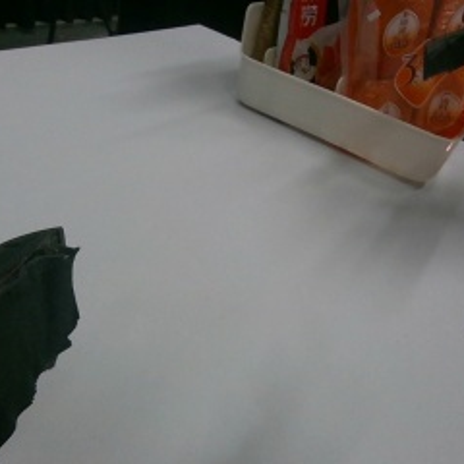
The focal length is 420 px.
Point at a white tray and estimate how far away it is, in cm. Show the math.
Position in the image: (389, 142)
Opposite edges: (242, 46), (431, 177)
Size in the image = sqrt((431 - 242)^2 + (177 - 46)^2) = 230 px
True size ≈ 21.9 cm
Depth = focal length * true size / size in the image = 420 * 21.9 / 230 = 40.0 cm
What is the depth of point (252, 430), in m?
0.18
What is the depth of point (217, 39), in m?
0.60
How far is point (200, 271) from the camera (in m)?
0.24
